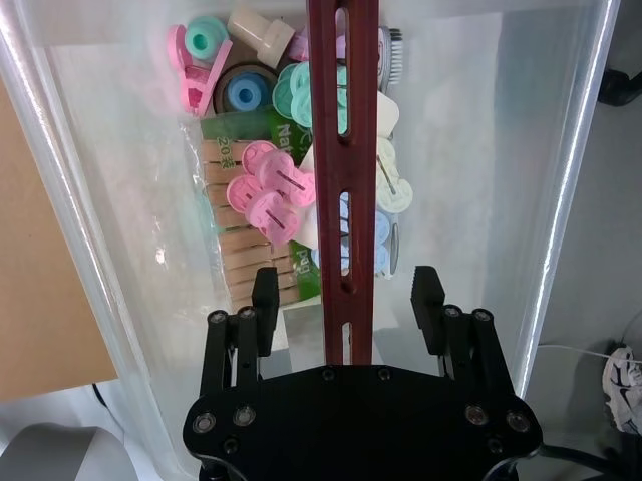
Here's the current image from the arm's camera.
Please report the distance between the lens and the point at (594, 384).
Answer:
about 1315 millimetres
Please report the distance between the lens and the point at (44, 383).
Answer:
about 401 millimetres
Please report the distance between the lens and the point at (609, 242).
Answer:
about 1058 millimetres
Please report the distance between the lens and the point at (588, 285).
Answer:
about 1132 millimetres
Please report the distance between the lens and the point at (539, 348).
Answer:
about 1201 millimetres
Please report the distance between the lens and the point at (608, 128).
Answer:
about 883 millimetres
